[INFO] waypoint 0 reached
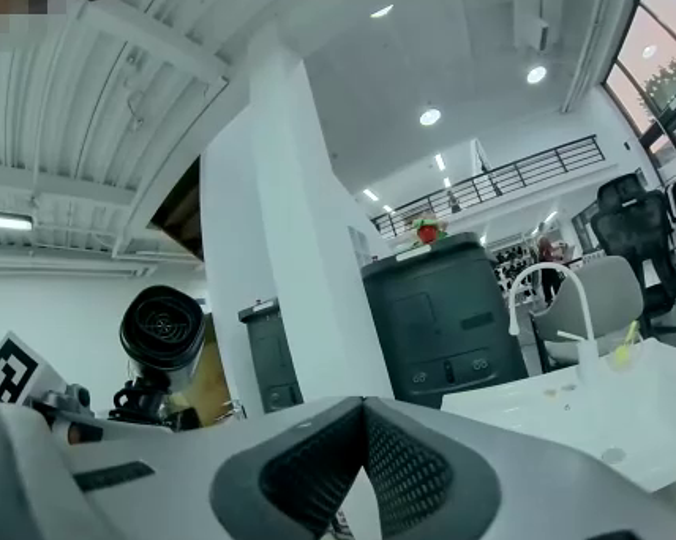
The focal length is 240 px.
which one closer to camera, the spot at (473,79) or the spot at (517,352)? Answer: spot at (517,352)
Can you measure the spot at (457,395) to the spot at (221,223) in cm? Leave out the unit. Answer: 167
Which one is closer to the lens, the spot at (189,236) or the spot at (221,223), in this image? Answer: spot at (221,223)
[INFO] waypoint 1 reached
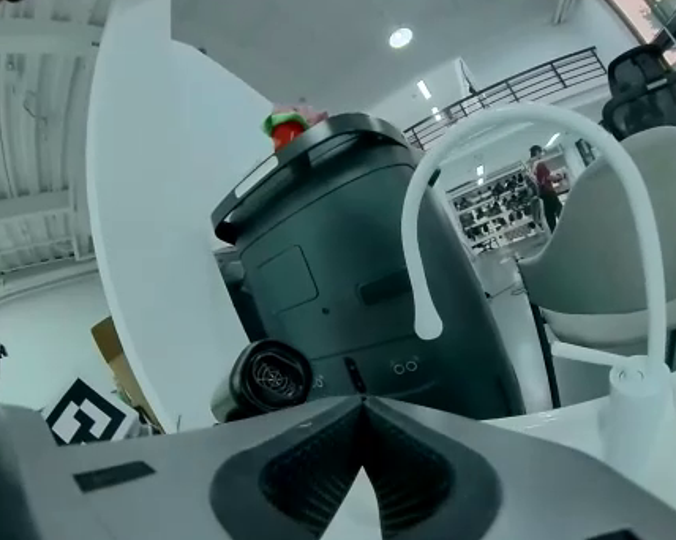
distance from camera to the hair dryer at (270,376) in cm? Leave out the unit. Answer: 19
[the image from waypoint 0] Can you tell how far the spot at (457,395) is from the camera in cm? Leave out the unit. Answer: 66
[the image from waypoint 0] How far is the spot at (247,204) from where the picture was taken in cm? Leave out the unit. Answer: 155
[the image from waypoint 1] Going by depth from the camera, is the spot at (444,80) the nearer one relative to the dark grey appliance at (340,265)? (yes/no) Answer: No
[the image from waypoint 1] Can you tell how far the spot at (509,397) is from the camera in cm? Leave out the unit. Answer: 43
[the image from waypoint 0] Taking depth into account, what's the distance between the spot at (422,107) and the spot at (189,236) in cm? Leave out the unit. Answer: 546
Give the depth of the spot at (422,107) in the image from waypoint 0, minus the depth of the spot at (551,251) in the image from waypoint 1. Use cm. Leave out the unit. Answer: 446
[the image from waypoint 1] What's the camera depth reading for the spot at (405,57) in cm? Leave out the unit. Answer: 429
